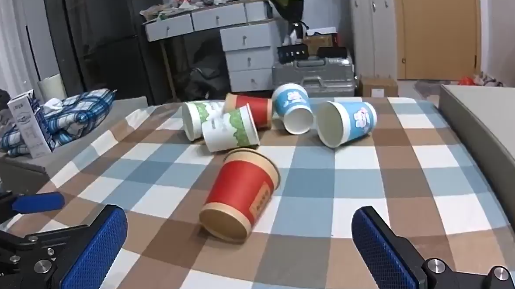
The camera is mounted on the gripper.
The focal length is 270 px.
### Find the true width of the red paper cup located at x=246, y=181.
about 5.7 centimeters

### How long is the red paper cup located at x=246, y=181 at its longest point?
about 9.8 centimeters

